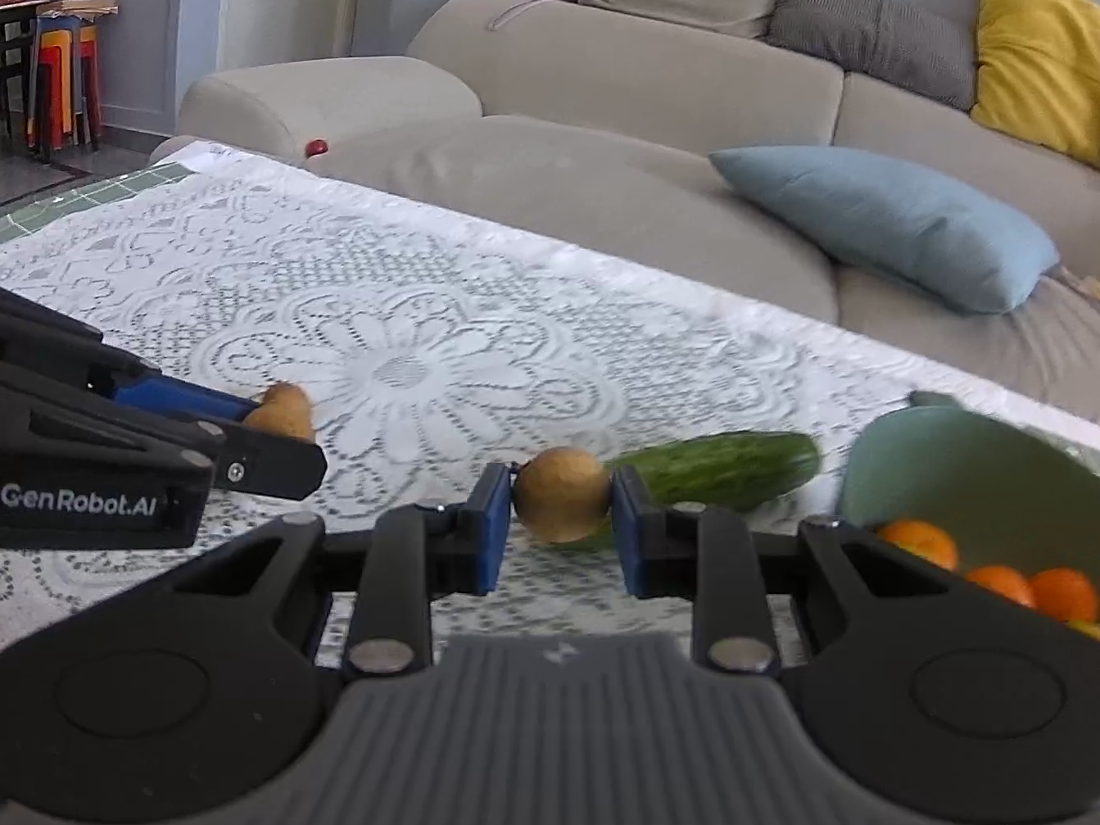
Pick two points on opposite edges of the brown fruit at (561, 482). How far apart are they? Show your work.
Actual size ≈ 2.2 cm
Opposite edges: (561, 447), (561, 542)
Size in pixels = 542 - 447 = 95 px
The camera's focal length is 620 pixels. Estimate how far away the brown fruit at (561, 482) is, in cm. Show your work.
Depth = focal length * actual size / size in pixels = 620 * 2.2 / 95 = 14.4 cm
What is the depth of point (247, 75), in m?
0.878
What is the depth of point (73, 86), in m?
1.819
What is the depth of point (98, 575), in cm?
18.2
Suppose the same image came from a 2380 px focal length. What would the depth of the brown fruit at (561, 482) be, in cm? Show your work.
Depth = focal length * actual size / size in pixels = 2380 * 2.2 / 95 = 55.1 cm
